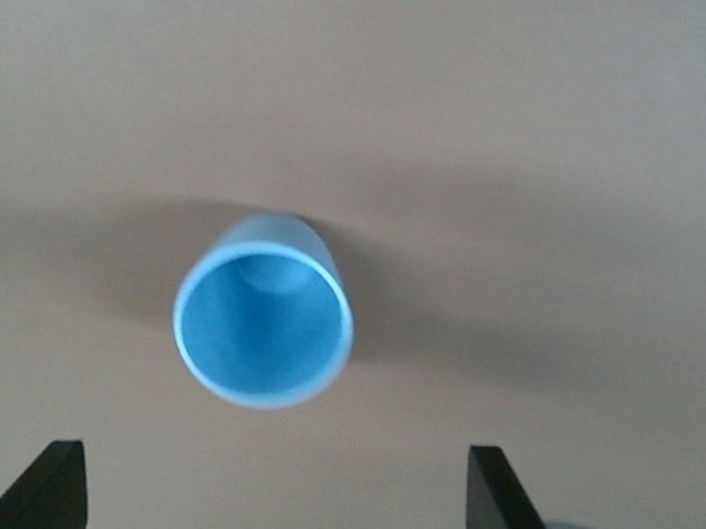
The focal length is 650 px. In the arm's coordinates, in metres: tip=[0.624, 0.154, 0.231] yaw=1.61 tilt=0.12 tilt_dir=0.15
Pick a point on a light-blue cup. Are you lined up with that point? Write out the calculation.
Light-blue cup: at (263, 311)
Where the gripper would land: (297, 232)
Offset right in the picture ≈ -0.021 m
Offset up in the picture ≈ -0.043 m
Picture right, in the arm's axes = (cos(yaw), sin(yaw)) = (cos(1.61), sin(1.61)) = (-0.039, 0.999)
Picture up, in the arm's axes = (-sin(yaw), cos(yaw)) = (-0.999, -0.039)
Move = offset right × picture right + offset up × picture up = -0.021 × (-0.039, 0.999) + (-0.043) × (-0.999, -0.039) = (0.044, -0.019) m
New position = tip + move = (0.624, 0.154) + (0.044, -0.019) = (0.668, 0.135) m
Distance to move = √(0.044² + (-0.019)²) = 0.048 m
Lined up (within 0.02 m)? 0.048 ≥ 0.02, so no
